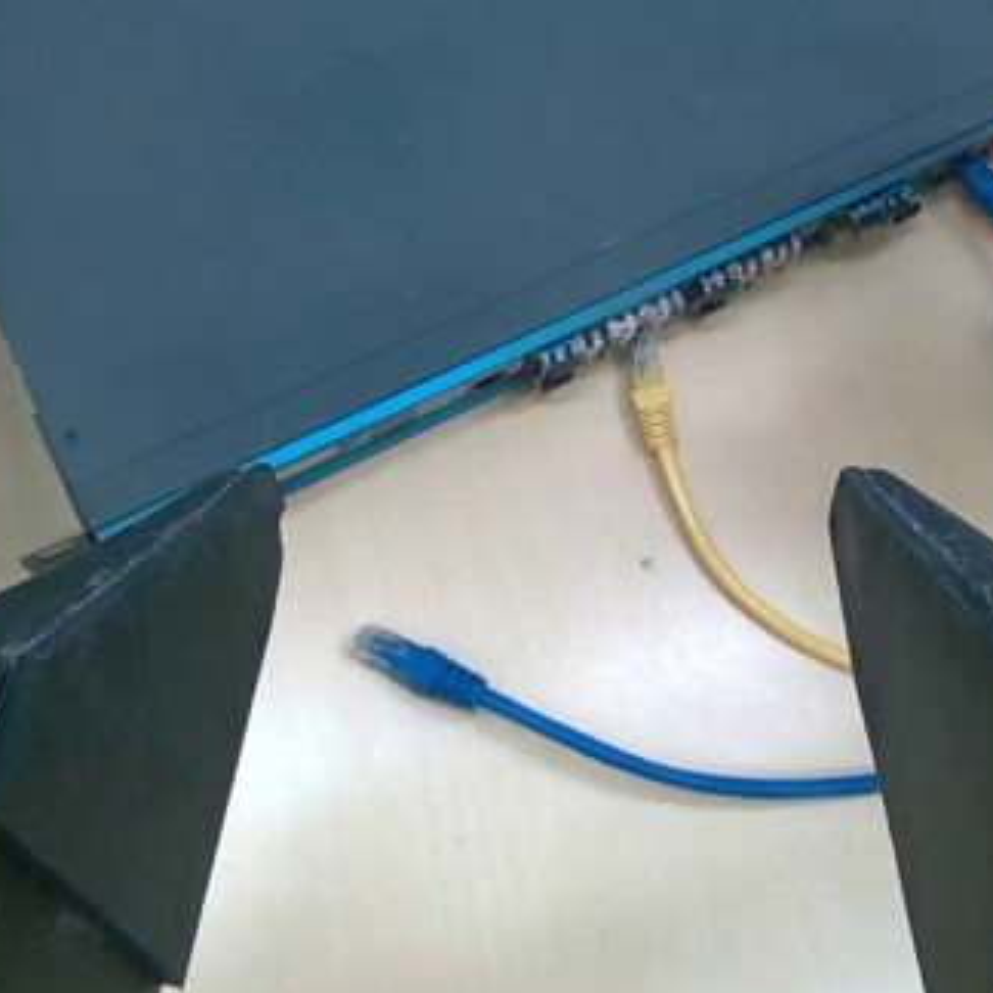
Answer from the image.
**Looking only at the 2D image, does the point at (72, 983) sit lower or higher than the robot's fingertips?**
lower

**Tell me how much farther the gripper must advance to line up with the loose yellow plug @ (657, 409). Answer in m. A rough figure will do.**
0.17

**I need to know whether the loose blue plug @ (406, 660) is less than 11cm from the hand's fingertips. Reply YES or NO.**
NO

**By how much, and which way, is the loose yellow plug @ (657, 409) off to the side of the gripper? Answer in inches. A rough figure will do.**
right: 1

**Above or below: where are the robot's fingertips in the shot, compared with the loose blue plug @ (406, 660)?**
above

